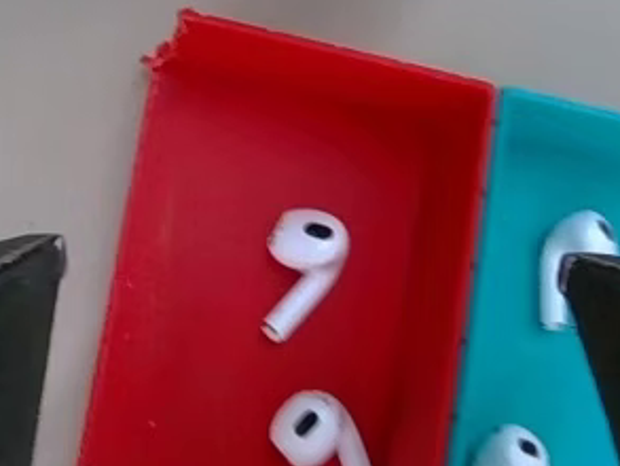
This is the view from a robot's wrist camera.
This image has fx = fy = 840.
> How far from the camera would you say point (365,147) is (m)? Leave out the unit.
0.205
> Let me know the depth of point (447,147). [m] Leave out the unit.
0.201
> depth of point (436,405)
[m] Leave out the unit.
0.184
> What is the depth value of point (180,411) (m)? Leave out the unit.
0.188
